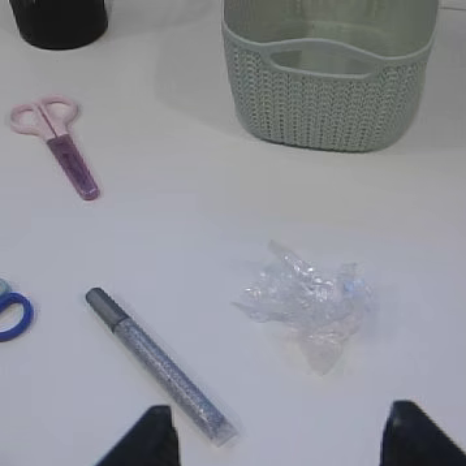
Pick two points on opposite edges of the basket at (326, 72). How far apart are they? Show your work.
Physical span ≈ 13.8 cm
Opposite edges: (229, 75), (423, 75)
Span in the image = 423 - 229 = 194 px
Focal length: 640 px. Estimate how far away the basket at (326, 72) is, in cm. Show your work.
Depth = focal length * physical span / span in the image = 640 * 13.8 / 194 = 45.5 cm
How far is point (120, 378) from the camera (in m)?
0.374
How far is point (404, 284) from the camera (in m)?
0.424
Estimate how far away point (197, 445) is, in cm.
35.1
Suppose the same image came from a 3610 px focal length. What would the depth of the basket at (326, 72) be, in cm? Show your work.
Depth = focal length * physical span / span in the image = 3610 * 13.8 / 194 = 256.8 cm
